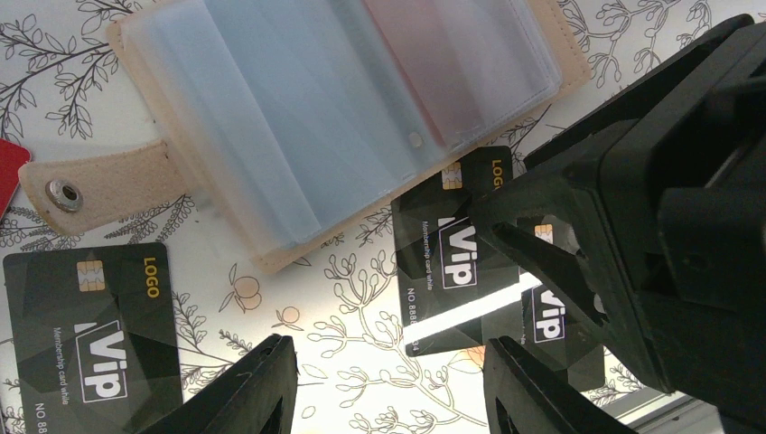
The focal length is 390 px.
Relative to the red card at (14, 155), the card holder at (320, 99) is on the right in the image.
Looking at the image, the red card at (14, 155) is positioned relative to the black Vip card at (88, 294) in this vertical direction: up.
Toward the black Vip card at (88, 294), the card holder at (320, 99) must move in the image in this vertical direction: down.
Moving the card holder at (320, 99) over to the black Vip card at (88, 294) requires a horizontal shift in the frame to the left.
